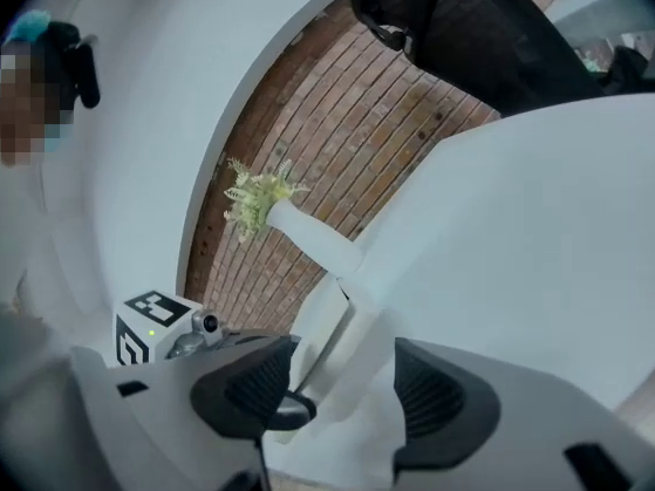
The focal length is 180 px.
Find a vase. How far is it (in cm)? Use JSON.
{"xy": [316, 239], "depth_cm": 39.7}
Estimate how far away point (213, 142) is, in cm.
56.0
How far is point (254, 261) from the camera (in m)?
0.890
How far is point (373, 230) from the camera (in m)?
0.499
